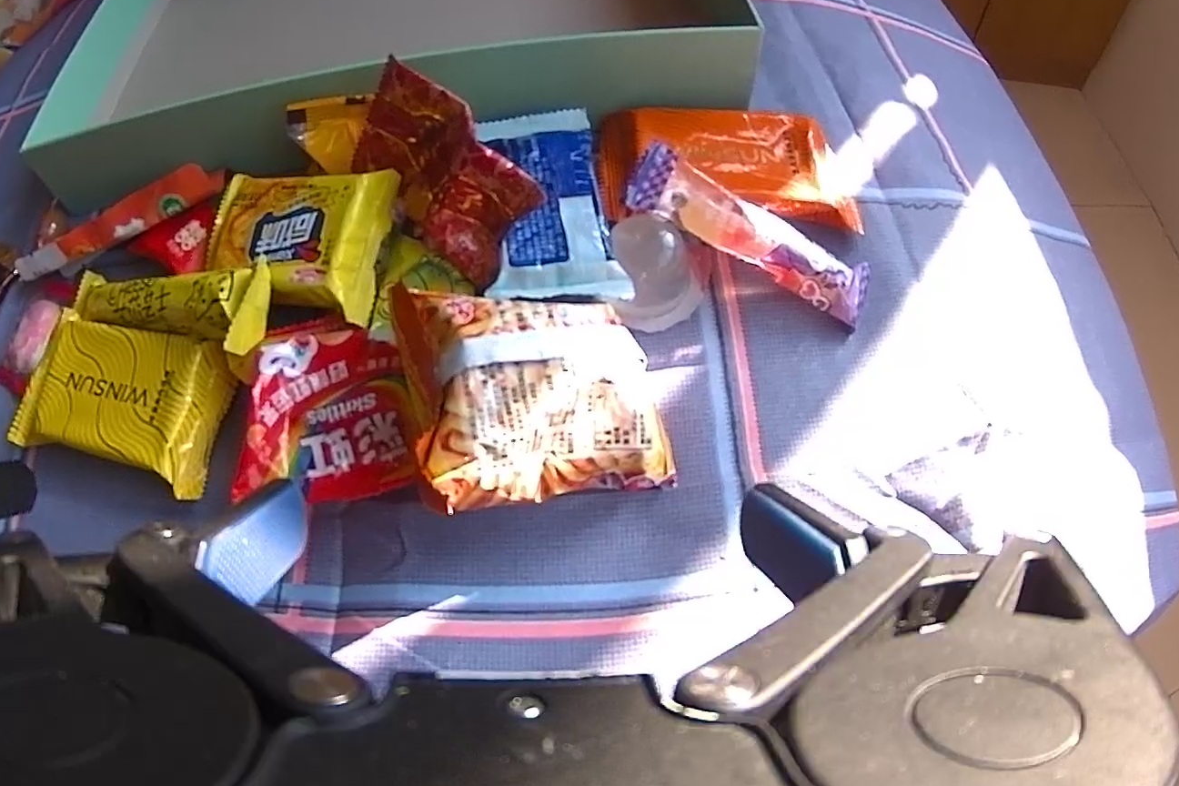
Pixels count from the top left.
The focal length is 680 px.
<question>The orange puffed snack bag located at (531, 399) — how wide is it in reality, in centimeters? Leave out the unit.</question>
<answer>7.6</answer>
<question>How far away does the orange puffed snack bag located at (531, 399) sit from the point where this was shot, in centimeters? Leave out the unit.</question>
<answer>20.0</answer>
